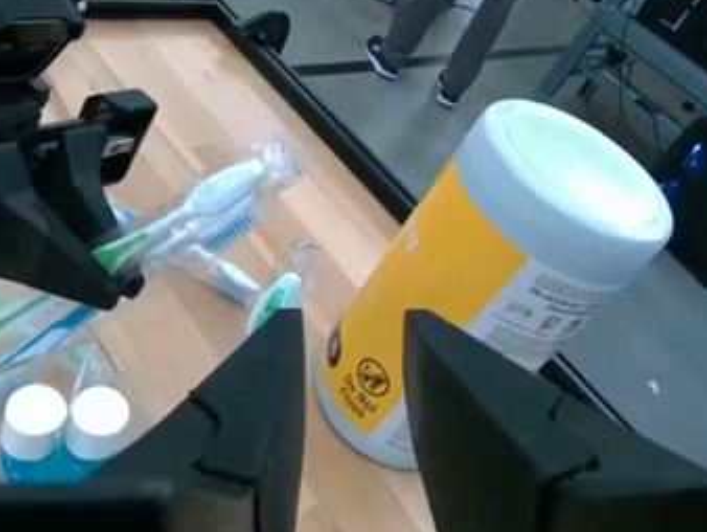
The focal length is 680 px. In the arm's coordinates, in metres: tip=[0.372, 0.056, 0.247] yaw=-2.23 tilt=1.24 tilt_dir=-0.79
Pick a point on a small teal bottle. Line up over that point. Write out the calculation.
Small teal bottle: pixel (34, 461)
Going straight down, the gripper lands: below the picture
Gap right in the picture ≈ -0.050 m
Gap up in the picture ≈ 0.068 m
Picture right, in the arm's axes = (cos(yaw), sin(yaw)) = (cos(-2.23), sin(-2.23)) = (-0.612, -0.790)
Picture up, in the arm's axes = (-sin(yaw), cos(yaw)) = (0.790, -0.612)
Move = gap right × picture right + gap up × picture up = -0.050 × (-0.612, -0.790) + 0.068 × (0.790, -0.612) = (0.084, -0.002) m
New position = tip + move = (0.372, 0.056) + (0.084, -0.002) = (0.456, 0.054) m
Length of the move = √(0.084² + (-0.002)²) = 0.084 m
Lined up to begin with (within 0.02 m)? 0.084 ≥ 0.02, so no
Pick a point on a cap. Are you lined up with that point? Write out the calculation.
Cap: pixel (34, 409)
Going straight down, the gripper lands: below the picture
Gap right in the picture ≈ -0.055 m
Gap up in the picture ≈ 0.079 m
Picture right, in the arm's axes = (cos(yaw), sin(yaw)) = (cos(-2.23), sin(-2.23)) = (-0.612, -0.790)
Picture up, in the arm's axes = (-sin(yaw), cos(yaw)) = (0.790, -0.612)
Move = gap right × picture right + gap up × picture up = -0.055 × (-0.612, -0.790) + 0.079 × (0.790, -0.612) = (0.096, -0.005) m
New position = tip + move = (0.372, 0.056) + (0.096, -0.005) = (0.468, 0.051) m
Length of the move = √(0.096² + (-0.005)²) = 0.096 m
Lined up (within 0.02 m)? 0.096 ≥ 0.02, so no
